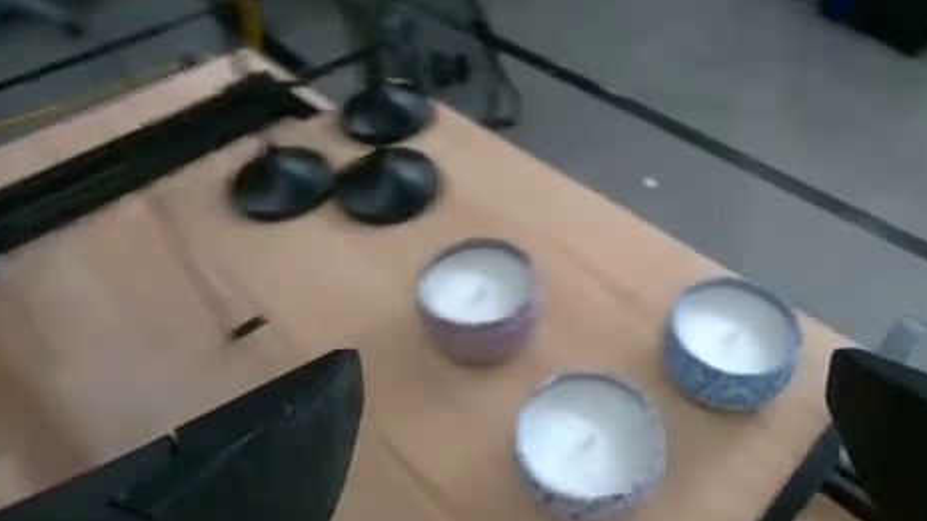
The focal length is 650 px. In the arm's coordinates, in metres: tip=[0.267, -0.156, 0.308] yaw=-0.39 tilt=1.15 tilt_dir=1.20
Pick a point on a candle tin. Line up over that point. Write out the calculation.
Candle tin: pixel (728, 388)
Going straight down, the gripper lands: below the image
Gap right in the image ≈ 0.058 m
Gap up in the image ≈ 0.096 m
Image right, in the arm's axes = (cos(yaw), sin(yaw)) = (cos(-0.39), sin(-0.39)) = (0.925, -0.380)
Image up, in the arm's axes = (-sin(yaw), cos(yaw)) = (0.380, 0.925)
Move = gap right * image right + gap up * image up = 0.058 * (0.925, -0.380) + 0.096 * (0.380, 0.925) = (0.090, 0.067) m
Target = tip + move = (0.267, -0.156) + (0.090, 0.067) = (0.357, -0.089) m
Distance to move = sqrt(0.090^2 + 0.067^2) = 0.112 m
Lined up before moving (within 0.02 m)? 0.112 >= 0.02, so no
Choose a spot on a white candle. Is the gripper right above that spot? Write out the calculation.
White candle: pixel (732, 328)
Going straight down, the gripper lands: below the image
Gap right in the image ≈ 0.066 m
Gap up in the image ≈ 0.127 m
Image right, in the arm's axes = (cos(yaw), sin(yaw)) = (cos(-0.39), sin(-0.39)) = (0.925, -0.380)
Image up, in the arm's axes = (-sin(yaw), cos(yaw)) = (0.380, 0.925)
Move = gap right * image right + gap up * image up = 0.066 * (0.925, -0.380) + 0.127 * (0.380, 0.925) = (0.109, 0.092) m
Target = tip + move = (0.267, -0.156) + (0.109, 0.092) = (0.376, -0.064) m
Distance to move = sqrt(0.109^2 + 0.092^2) = 0.143 m
Lined up (within 0.02 m)? 0.143 >= 0.02, so no
